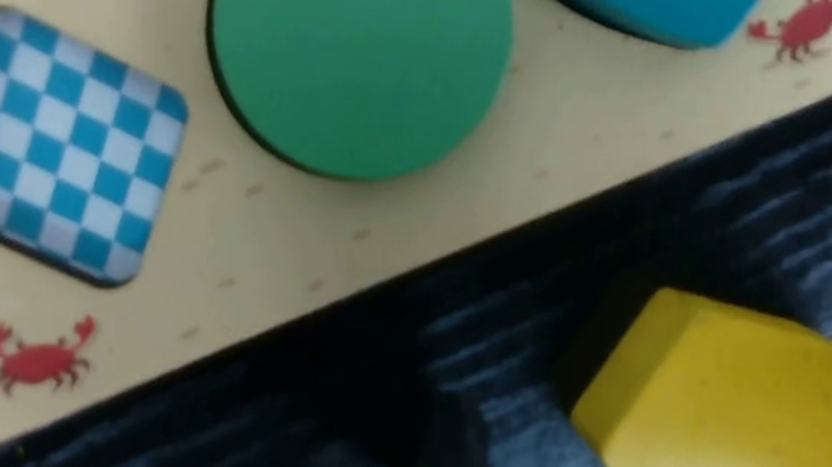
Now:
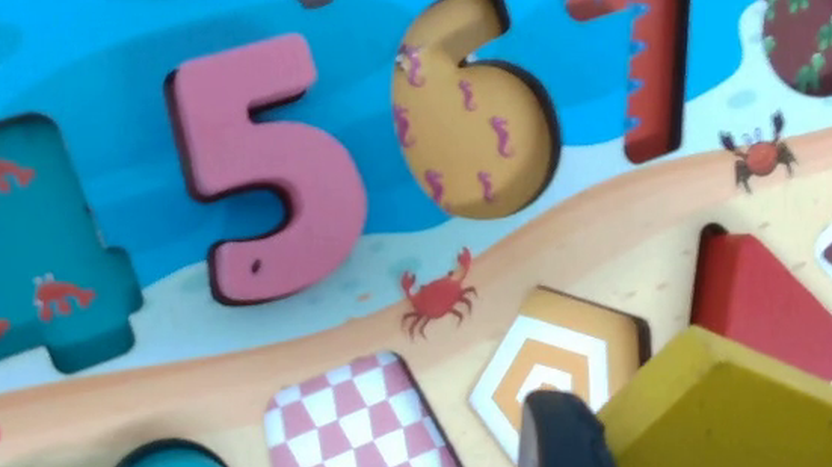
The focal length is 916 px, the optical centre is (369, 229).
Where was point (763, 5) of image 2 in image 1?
out of view
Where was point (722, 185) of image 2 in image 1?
out of view
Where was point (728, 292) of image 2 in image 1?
out of view
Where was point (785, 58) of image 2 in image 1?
out of view
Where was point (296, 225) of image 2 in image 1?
out of view
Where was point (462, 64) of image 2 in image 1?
out of view
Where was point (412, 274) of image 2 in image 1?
out of view
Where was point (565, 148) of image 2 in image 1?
out of view
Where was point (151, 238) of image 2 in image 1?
out of view
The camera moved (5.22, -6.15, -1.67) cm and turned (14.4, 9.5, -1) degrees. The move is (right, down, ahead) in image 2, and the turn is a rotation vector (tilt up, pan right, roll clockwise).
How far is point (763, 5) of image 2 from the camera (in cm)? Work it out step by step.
In image 1: out of view, so can't triangulate
Estimated depth ≈ 18.1 cm
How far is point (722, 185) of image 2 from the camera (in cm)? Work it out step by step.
In image 1: out of view, so can't triangulate
Estimated depth ≈ 17.3 cm
